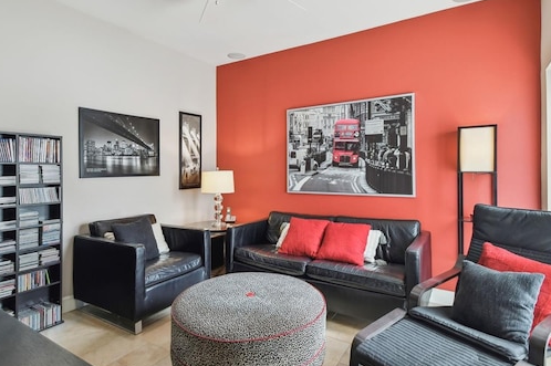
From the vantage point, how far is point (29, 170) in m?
2.65

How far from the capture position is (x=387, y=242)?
324 centimetres

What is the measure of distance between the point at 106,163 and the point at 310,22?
2.52m

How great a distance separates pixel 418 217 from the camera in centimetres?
336

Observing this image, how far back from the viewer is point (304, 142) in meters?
3.98

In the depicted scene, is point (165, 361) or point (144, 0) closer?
point (165, 361)

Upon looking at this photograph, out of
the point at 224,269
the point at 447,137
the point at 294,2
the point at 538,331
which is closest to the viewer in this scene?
the point at 538,331

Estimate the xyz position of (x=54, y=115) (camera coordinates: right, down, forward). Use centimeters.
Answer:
(-201, -62, 296)

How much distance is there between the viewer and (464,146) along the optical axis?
2.87m

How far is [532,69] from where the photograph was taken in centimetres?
278

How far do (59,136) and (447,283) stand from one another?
3.72 m

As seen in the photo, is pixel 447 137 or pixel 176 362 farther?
pixel 447 137

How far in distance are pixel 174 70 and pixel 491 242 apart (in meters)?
3.72

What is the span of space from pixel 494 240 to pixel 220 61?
12.3 feet

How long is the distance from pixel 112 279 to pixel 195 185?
5.94 feet

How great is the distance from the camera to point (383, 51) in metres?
3.44

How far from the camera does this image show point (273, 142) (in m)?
4.25

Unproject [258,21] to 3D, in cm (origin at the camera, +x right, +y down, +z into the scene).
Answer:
(-17, -162, 324)

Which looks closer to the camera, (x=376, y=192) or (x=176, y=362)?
(x=176, y=362)

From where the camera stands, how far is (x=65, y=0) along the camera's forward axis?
2.87m

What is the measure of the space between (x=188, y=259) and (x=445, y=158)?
2633 mm

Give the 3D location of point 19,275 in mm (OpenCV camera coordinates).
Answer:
(-2000, 720, 2606)

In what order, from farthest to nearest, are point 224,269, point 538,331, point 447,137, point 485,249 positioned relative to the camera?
1. point 224,269
2. point 447,137
3. point 485,249
4. point 538,331
